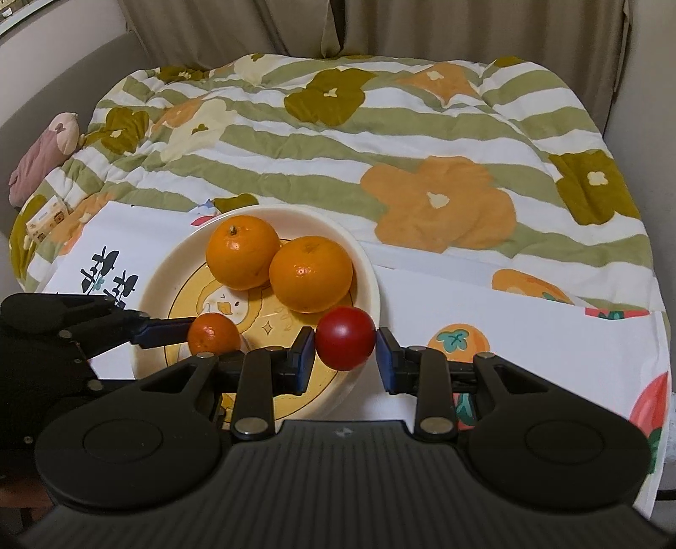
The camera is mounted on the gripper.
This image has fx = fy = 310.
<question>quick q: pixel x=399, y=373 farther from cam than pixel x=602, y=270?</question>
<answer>nope</answer>
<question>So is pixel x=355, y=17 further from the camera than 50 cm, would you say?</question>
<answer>yep</answer>
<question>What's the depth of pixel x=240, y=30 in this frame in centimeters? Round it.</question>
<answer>It's 100 cm away.</answer>
